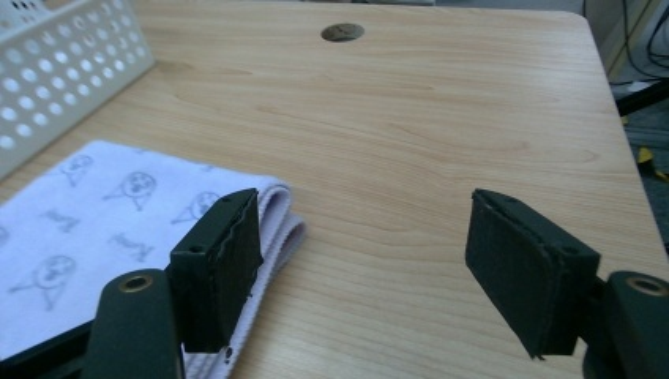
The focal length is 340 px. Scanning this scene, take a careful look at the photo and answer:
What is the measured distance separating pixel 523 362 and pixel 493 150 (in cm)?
13.8

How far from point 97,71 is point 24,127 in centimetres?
7.7

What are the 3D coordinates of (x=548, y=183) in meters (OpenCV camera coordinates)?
(0.134, -0.003, 0.213)

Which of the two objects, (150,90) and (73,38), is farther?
(150,90)

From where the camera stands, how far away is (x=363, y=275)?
0.597ft

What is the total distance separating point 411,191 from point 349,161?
49 mm

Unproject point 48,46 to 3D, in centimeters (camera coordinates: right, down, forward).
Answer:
(-22.4, -11.2, 26.7)

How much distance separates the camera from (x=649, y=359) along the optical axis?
0.048m

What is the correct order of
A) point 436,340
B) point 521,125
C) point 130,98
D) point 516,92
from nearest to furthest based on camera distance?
point 436,340 < point 521,125 < point 516,92 < point 130,98

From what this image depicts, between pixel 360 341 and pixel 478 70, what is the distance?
0.260 m

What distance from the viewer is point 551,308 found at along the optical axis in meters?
0.068

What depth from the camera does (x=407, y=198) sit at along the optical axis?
0.705 feet

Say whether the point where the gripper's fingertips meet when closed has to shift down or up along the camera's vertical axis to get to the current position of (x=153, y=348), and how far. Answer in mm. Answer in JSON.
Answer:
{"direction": "down", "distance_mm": 17}

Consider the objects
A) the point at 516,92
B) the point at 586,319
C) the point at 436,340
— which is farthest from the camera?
the point at 516,92

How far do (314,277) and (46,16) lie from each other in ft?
0.943

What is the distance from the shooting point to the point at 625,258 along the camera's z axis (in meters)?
0.175

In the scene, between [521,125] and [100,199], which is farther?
[521,125]

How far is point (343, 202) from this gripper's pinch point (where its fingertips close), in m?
0.104

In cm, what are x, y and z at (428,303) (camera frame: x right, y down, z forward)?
(4.7, 5.7, 16.9)

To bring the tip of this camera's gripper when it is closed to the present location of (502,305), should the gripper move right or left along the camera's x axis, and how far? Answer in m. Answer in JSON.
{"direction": "right", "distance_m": 0.032}

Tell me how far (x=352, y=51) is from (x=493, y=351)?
29.8 cm

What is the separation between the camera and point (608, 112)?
0.253 metres

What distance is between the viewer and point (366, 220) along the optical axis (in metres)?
0.206

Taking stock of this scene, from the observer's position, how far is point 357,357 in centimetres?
15.5

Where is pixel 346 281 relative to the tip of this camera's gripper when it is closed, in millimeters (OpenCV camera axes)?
(-2, 42, 68)

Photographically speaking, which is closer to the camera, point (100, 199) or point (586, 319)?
point (586, 319)

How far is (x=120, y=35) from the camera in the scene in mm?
321
